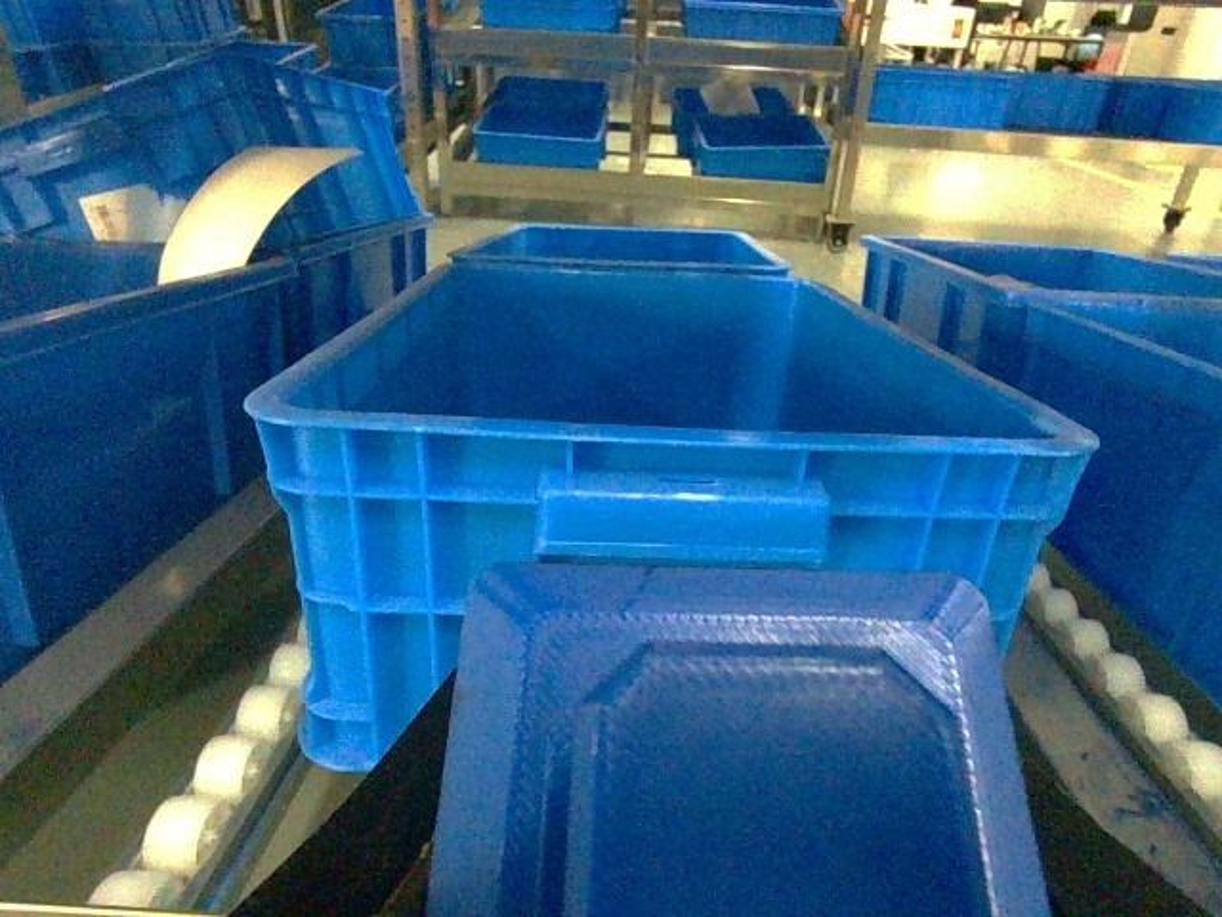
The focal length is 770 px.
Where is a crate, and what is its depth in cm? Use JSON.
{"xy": [783, 707], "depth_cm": 6.4}
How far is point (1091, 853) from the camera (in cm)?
6.1
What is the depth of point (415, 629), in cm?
30.2
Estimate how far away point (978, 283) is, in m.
0.695
